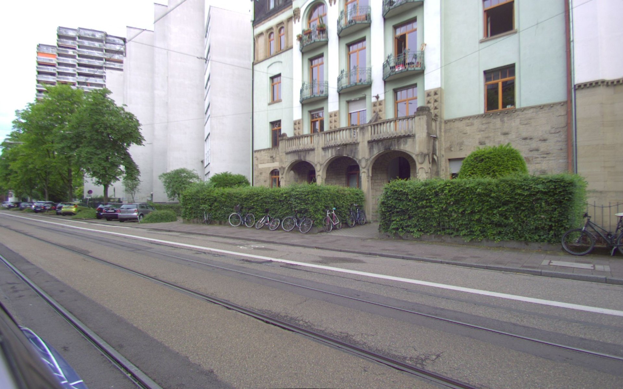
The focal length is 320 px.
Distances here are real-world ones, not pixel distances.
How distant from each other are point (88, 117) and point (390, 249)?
37.4m

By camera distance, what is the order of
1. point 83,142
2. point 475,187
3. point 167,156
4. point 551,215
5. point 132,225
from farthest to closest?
1. point 167,156
2. point 83,142
3. point 132,225
4. point 475,187
5. point 551,215

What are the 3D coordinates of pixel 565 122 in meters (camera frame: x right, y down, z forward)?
(10.50, -2.82, 13.15)

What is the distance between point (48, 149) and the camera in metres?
38.0

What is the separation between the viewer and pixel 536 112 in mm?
13741

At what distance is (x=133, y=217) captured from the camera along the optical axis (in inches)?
943

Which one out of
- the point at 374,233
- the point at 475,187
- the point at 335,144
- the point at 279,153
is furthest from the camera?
the point at 279,153

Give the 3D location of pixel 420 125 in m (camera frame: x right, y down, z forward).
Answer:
(5.27, -3.08, 15.00)

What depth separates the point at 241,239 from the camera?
43.1 ft

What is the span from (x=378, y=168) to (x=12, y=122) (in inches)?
1739

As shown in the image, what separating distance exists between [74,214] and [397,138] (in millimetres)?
35145

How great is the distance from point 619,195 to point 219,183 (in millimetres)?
19330

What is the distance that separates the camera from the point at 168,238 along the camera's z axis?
46.9ft

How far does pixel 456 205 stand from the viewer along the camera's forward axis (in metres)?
10.3

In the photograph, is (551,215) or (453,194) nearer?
(551,215)

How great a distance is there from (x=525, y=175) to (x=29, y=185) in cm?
7459

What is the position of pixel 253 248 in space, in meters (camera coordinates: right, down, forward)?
(-1.80, 1.83, 10.95)

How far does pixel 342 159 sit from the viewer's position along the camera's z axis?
1966 centimetres

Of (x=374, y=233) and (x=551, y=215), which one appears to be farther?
(x=374, y=233)

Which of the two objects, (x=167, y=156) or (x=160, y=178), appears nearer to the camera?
(x=160, y=178)

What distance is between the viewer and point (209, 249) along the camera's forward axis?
10.8 metres

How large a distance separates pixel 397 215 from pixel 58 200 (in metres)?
76.7

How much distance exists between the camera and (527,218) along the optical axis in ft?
29.5
